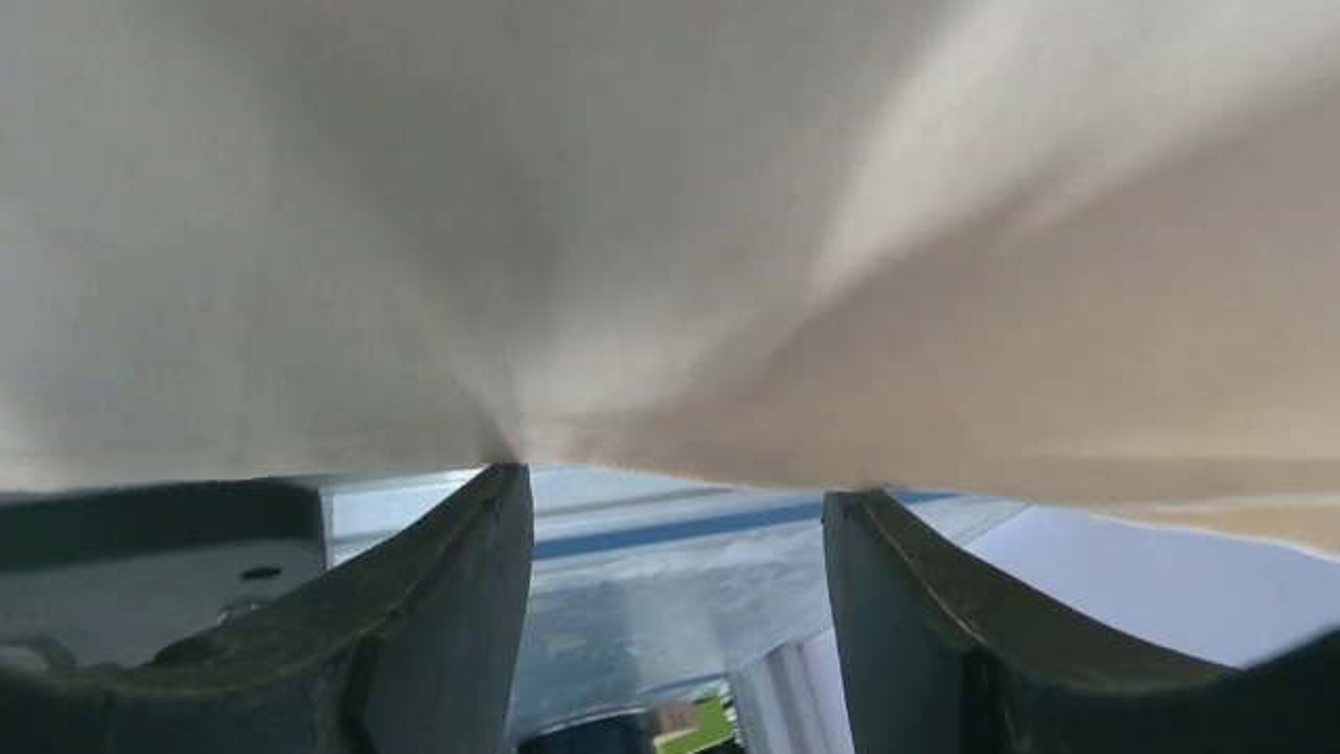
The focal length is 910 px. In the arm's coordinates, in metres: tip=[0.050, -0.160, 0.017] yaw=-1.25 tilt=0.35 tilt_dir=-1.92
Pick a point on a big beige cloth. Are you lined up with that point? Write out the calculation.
Big beige cloth: at (1020, 179)
Spot straight below the gripper: (657, 425)
Error right in the image ≈ 0.053 m
Error up in the image ≈ 0.045 m
Image right, in the arm's axes = (cos(yaw), sin(yaw)) = (cos(-1.25), sin(-1.25)) = (0.315, -0.949)
Image up, in the arm's axes = (-sin(yaw), cos(yaw)) = (0.949, 0.315)
Move = error right × image right + error up × image up = 0.053 × (0.315, -0.949) + 0.045 × (0.949, 0.315) = (0.059, -0.036) m
Goal = tip + move = (0.050, -0.160) + (0.059, -0.036) = (0.109, -0.196) m
Length of the move = √(0.059² + (-0.036)²) = 0.069 m
Lined up (within 0.02 m)? 0.069 ≥ 0.02, so no
